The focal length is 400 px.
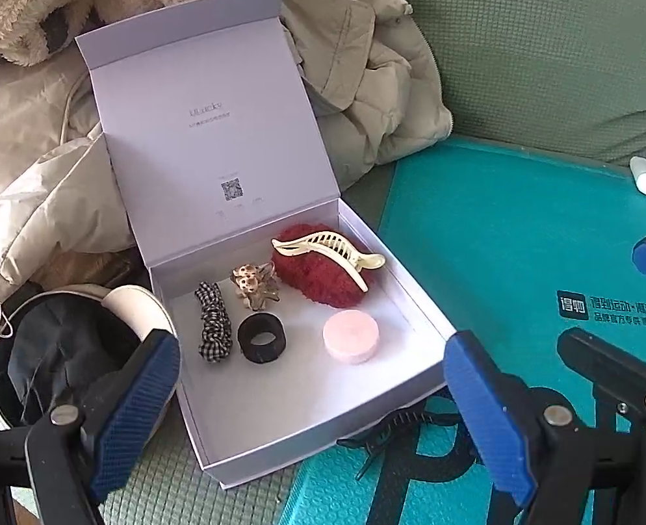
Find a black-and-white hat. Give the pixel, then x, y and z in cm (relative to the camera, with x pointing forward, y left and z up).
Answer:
[72,353], at (33.5, 24.7, -9.7)

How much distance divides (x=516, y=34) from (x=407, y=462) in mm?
687

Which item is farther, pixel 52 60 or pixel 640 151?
pixel 640 151

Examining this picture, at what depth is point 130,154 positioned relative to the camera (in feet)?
1.351

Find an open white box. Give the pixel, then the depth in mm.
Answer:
(403, 302), 432 mm

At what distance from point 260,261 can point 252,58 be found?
258 mm

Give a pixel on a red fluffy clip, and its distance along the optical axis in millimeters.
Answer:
(312, 278), 445 millimeters

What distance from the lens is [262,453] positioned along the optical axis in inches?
11.82

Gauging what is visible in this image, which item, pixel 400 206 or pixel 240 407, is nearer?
pixel 240 407

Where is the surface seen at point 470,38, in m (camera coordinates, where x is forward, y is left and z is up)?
(0.603, -0.271, 0.398)

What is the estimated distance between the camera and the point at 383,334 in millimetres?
428

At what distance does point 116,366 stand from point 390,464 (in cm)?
27.7

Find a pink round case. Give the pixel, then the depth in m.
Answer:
(350, 334), 0.406 m

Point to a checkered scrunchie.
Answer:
[214, 329]

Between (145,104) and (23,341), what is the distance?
0.319m

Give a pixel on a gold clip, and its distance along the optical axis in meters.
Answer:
(254, 286), 0.432 meters

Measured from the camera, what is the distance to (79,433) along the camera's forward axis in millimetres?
70

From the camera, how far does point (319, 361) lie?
1.355ft

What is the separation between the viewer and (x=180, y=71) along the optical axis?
16.49 inches

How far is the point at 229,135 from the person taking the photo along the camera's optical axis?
445mm

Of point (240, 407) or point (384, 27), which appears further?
point (384, 27)

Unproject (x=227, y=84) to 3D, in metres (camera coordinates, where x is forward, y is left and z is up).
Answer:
(0.438, 0.115, 0.213)

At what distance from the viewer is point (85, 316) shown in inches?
14.53
